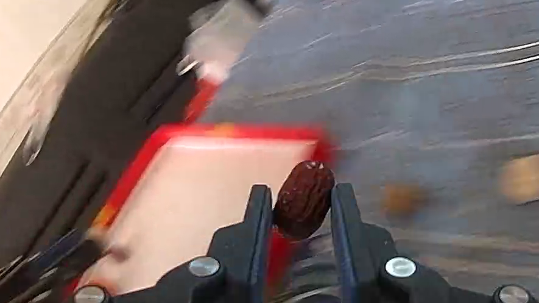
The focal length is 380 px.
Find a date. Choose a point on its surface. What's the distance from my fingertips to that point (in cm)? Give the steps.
Where the fingertips would meet: pixel (300, 207), depth ≈ 12.9 cm
Date: pixel (304, 199), depth ≈ 12.2 cm
Ahead = object depth - fingertip depth = 12.2 - 12.9 = -0.7 cm
Right of the fingertips ≈ 0.1 cm
Down from the fingertips ≈ -0.5 cm
Distance = √(ahead² + right² + down²) = √((-0.7)² + 0.1² + (-0.5)²) = 0.9 cm
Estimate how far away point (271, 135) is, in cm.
32.7
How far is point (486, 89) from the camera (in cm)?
24.7
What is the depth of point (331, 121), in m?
0.329
